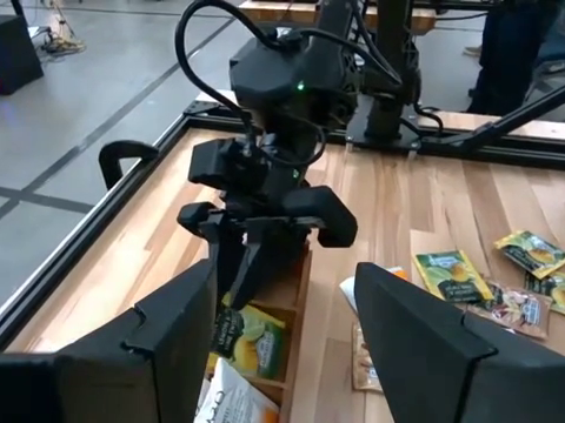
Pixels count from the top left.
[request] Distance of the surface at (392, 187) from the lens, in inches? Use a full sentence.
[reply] The camera is separated from the surface at (392, 187) by 23.7 inches.
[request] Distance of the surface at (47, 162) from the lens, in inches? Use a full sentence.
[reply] From the lens, the surface at (47, 162) is about 84.1 inches away.
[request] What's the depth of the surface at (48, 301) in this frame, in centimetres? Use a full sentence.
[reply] From the lens, the surface at (48, 301) is about 41.8 centimetres away.
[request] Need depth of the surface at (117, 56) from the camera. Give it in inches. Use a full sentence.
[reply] The surface at (117, 56) is at a depth of 138.8 inches.
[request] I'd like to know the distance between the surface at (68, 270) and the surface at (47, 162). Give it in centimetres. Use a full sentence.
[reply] The distance from the surface at (68, 270) to the surface at (47, 162) is 204.8 centimetres.
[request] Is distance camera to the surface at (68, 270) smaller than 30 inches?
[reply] yes
